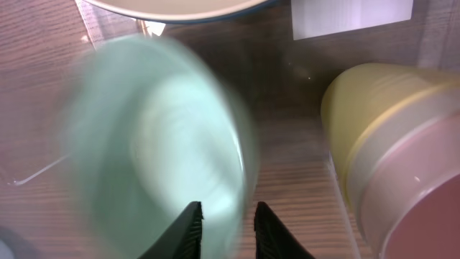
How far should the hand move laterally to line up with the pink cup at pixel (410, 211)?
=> Right by 2.0 in
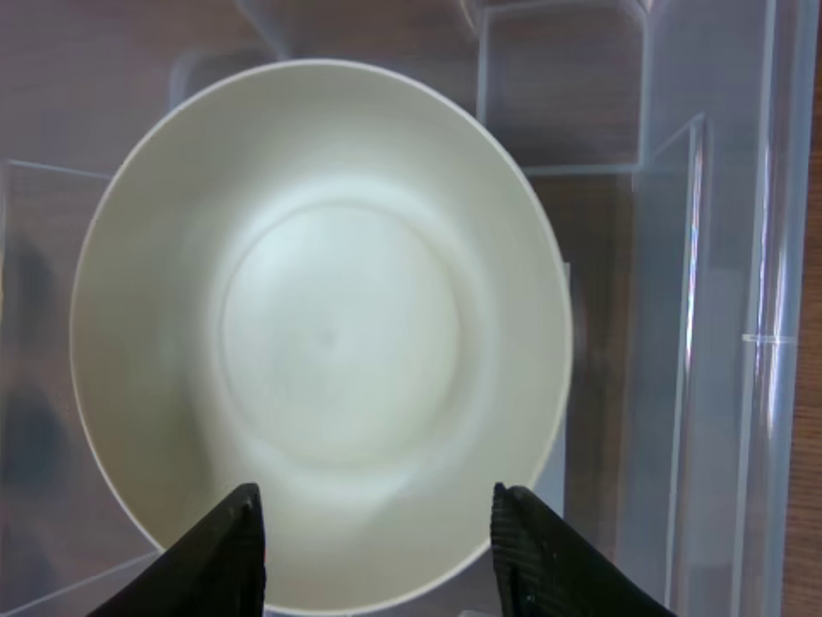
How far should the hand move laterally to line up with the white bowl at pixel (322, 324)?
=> Left by 1.3 in
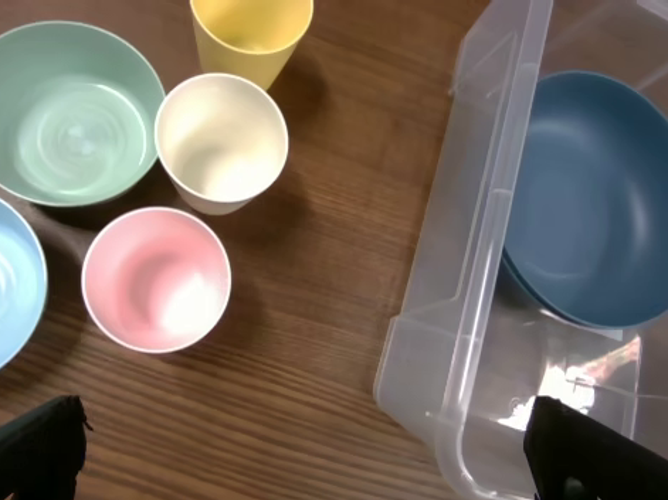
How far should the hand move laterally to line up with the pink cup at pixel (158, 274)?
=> Left by 4.1 in
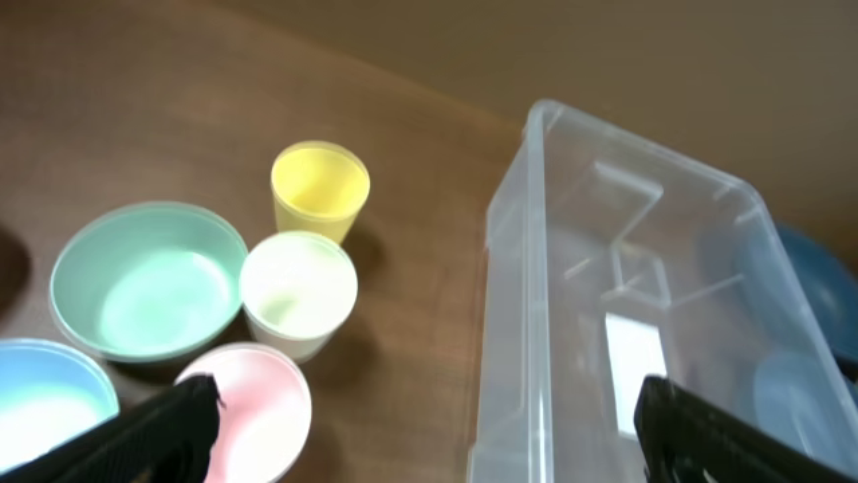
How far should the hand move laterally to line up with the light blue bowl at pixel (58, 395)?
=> Left by 9.4 in
